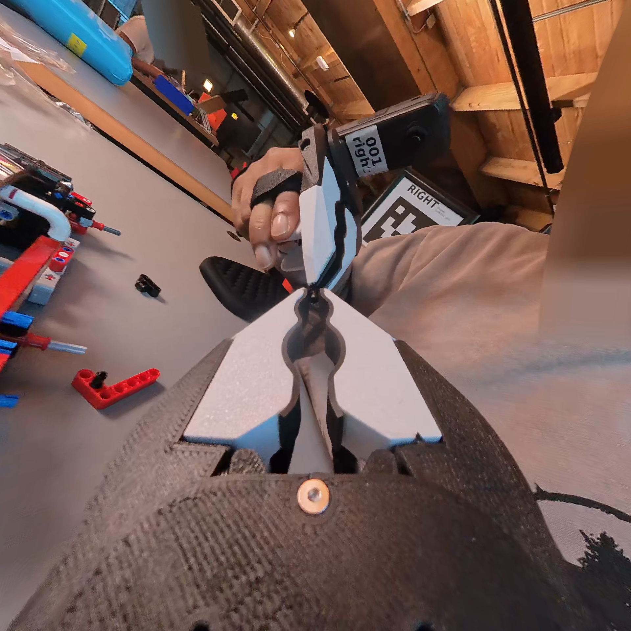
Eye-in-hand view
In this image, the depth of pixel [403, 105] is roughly 207 mm.
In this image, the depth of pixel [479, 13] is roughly 2661 mm.
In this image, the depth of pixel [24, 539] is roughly 94 mm.
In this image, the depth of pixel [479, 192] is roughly 4515 mm.
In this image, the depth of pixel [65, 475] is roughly 114 mm.
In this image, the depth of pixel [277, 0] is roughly 4517 mm.
